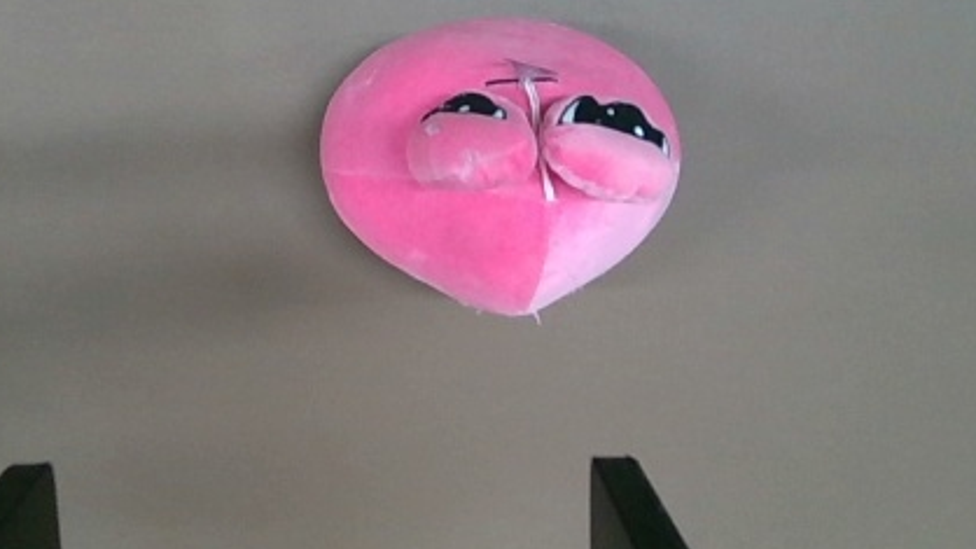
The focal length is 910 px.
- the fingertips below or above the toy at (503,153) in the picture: Below.
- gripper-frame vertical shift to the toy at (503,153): 0.035 metres up.
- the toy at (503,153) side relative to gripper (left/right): Right.
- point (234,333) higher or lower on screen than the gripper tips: Higher.
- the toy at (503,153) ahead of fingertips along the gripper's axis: 0.192 metres.
